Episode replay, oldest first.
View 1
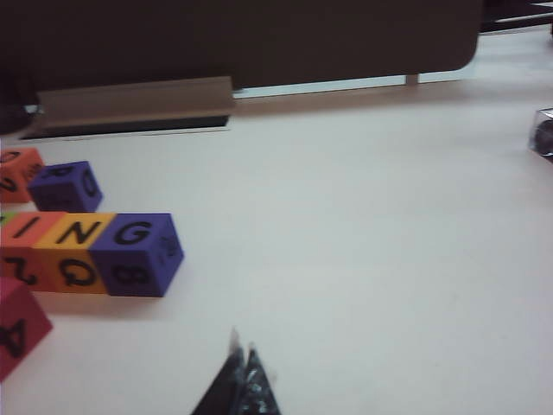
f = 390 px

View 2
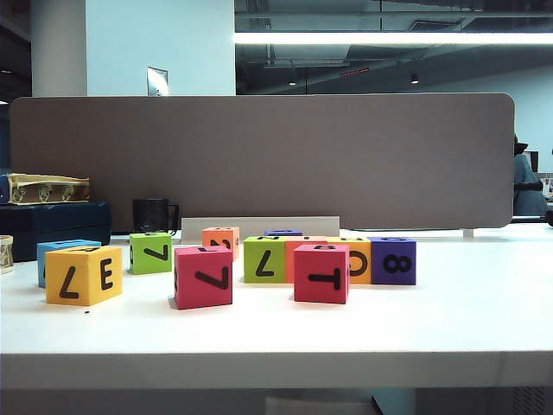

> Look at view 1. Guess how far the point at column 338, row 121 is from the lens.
60.9 cm
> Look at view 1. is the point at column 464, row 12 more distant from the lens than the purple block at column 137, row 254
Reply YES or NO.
YES
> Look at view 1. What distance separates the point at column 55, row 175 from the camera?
42.9 cm
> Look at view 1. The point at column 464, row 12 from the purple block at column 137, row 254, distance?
62.7 cm
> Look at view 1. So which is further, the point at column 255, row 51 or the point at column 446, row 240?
the point at column 255, row 51
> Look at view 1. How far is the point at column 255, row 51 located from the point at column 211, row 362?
56.4 cm
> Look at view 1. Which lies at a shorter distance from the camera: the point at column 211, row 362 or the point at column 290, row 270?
the point at column 211, row 362
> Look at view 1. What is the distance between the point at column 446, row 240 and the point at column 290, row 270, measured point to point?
14.1 cm
